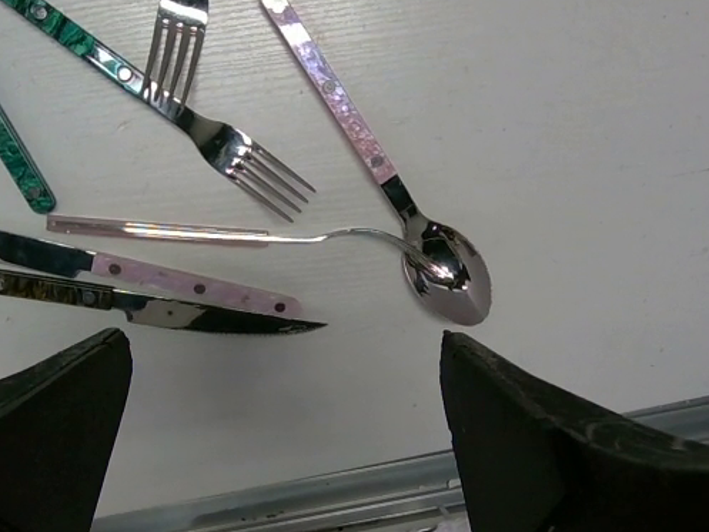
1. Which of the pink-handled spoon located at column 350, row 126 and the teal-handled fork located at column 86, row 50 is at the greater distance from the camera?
the pink-handled spoon
